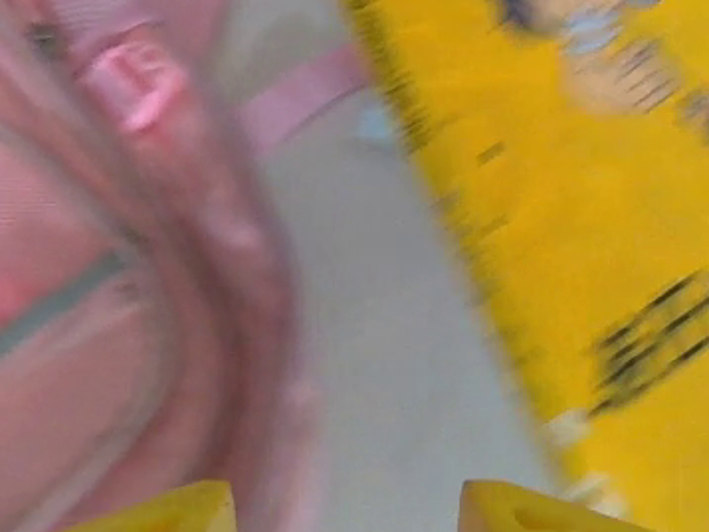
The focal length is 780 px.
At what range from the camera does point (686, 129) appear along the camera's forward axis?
0.166 metres

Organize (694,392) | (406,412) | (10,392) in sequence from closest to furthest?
(694,392), (10,392), (406,412)

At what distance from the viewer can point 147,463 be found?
251 millimetres

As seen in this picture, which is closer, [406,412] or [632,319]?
[632,319]

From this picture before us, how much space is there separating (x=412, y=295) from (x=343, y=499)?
0.099 m

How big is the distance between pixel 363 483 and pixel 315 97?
0.189 meters

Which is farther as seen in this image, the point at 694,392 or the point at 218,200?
the point at 218,200

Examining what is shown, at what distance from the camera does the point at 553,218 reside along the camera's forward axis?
0.520 feet

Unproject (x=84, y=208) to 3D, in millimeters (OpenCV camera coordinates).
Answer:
(-92, -20, 261)

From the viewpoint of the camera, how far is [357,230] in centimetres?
37.4

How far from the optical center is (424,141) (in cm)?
15.9

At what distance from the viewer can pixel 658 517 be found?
0.497 ft

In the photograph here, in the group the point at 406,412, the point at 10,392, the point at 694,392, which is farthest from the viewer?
the point at 406,412

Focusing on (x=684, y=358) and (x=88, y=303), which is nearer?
(x=684, y=358)

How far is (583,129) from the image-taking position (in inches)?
6.45

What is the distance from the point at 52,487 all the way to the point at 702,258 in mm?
194

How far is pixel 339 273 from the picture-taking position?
0.363 meters

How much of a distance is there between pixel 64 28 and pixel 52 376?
5.96 inches

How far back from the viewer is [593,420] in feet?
0.503

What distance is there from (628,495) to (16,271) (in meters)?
0.191

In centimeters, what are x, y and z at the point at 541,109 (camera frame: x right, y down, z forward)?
(3.9, -3.3, 16.4)

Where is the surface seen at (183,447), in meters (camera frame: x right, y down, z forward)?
(-0.056, 0.059, 0.256)

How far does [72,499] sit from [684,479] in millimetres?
176
